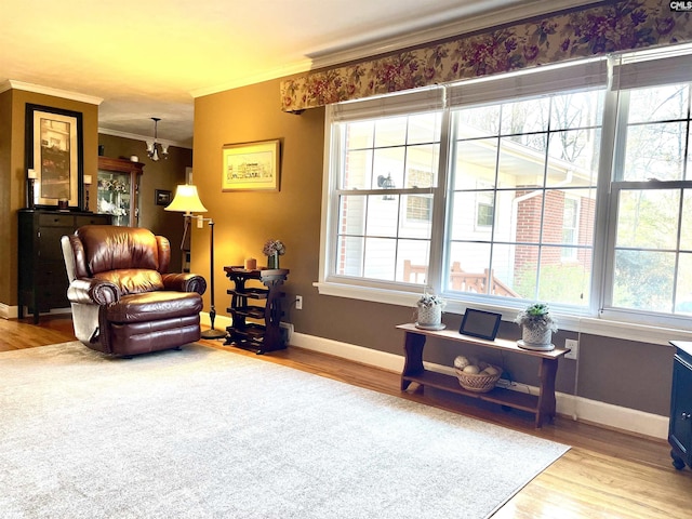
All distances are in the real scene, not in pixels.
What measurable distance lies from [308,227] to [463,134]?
5.24 feet

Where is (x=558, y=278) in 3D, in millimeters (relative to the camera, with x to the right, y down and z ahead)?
(1341, 119, 3148)

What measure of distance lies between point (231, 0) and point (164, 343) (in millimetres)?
2596

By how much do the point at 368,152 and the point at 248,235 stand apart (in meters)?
1.57

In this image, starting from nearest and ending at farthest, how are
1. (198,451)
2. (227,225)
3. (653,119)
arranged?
(198,451) < (653,119) < (227,225)

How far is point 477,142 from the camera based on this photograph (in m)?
3.53

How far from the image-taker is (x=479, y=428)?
2740mm

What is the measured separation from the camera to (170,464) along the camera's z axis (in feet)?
7.14

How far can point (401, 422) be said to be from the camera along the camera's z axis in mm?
2789

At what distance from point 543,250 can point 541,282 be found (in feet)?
0.69

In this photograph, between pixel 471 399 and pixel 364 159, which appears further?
pixel 364 159

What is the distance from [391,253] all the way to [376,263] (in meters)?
0.18

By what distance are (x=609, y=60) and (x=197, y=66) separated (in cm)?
341

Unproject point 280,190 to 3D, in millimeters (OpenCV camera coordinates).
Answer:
(-615, -645, 4688)

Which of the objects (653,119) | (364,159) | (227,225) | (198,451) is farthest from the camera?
(227,225)

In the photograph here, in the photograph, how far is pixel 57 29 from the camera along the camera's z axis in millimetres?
3842

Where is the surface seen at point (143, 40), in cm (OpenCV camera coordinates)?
(-161, -174, 397)

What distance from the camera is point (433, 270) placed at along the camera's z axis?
3.69 meters

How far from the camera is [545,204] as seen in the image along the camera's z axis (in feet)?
10.6

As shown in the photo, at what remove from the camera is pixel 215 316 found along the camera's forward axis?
5.20 m

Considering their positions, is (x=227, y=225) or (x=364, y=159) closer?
(x=364, y=159)

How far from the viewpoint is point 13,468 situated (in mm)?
2082

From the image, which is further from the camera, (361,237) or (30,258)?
(30,258)
